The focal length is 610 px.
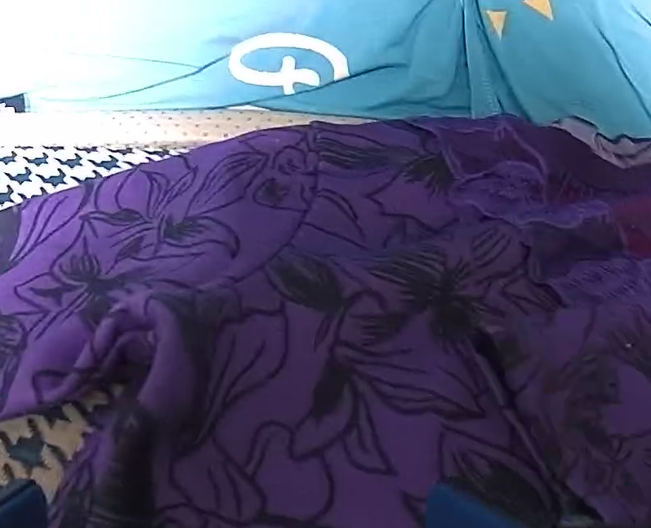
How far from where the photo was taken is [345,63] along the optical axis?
0.378 metres

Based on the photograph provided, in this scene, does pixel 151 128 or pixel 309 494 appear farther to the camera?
pixel 151 128

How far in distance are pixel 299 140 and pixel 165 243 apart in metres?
0.104

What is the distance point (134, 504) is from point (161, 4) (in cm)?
33.0

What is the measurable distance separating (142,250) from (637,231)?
9.94 inches

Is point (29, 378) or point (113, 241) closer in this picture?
point (29, 378)

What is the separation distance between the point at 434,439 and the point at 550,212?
138 mm

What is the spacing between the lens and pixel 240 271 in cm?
24.5

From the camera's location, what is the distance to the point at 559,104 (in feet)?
1.219

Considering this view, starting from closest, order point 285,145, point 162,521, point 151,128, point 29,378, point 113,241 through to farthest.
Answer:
point 162,521 < point 29,378 < point 113,241 < point 285,145 < point 151,128

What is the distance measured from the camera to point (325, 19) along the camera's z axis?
37.1 centimetres

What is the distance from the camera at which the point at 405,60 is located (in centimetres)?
37.2

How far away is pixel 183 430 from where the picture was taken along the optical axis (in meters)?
0.189

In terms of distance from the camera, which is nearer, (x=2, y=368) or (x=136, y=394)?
(x=136, y=394)

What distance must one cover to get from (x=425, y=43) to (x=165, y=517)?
314 millimetres

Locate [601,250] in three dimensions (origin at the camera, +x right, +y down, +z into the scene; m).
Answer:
(0.140, -0.010, 0.286)

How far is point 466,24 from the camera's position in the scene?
14.10 inches

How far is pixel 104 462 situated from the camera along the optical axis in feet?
0.552

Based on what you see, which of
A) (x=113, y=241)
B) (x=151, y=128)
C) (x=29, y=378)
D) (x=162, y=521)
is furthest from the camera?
(x=151, y=128)

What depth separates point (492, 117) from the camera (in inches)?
13.50

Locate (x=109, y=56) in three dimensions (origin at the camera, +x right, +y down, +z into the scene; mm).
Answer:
(-145, -148, 389)

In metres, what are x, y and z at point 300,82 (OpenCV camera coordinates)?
(-0.014, -0.119, 0.385)

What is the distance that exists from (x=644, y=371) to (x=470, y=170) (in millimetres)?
141
